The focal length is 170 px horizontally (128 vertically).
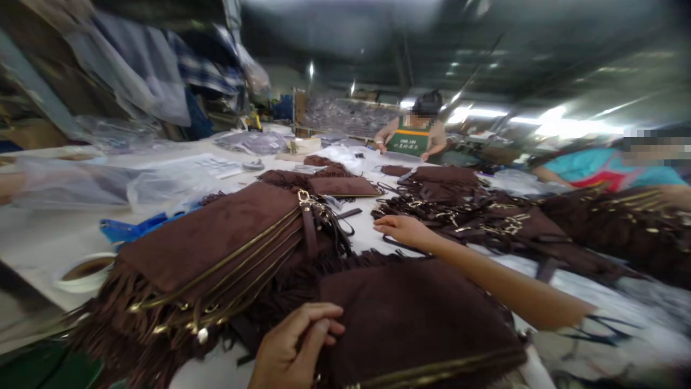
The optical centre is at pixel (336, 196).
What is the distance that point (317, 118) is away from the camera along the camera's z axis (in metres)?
2.28

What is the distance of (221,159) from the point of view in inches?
36.82

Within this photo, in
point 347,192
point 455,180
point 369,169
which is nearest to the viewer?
point 347,192

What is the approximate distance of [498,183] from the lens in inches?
50.13

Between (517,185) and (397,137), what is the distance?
1003 mm

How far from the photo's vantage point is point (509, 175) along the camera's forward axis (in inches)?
52.37

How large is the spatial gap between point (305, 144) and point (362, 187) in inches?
29.50

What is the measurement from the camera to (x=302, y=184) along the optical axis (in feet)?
2.33

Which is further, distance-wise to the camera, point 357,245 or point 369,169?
point 369,169

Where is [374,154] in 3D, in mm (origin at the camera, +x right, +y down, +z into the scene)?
(265, -387, 1172)

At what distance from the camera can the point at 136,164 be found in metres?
0.76

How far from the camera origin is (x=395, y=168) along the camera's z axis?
1.14 m

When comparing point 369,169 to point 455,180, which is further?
point 369,169

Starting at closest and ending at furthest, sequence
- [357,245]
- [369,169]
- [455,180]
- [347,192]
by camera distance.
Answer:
[357,245]
[347,192]
[455,180]
[369,169]

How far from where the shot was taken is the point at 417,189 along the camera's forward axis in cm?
83.1

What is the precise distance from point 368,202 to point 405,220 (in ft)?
1.24

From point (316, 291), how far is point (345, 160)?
2.753 feet

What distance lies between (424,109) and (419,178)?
0.82m

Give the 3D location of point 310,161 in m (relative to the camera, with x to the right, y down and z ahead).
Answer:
(-0.145, -0.266, 0.965)

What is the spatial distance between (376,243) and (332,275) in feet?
0.65

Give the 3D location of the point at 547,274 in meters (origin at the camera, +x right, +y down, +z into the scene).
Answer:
(0.490, 0.238, 0.388)

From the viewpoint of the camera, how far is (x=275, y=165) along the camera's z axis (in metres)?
0.94
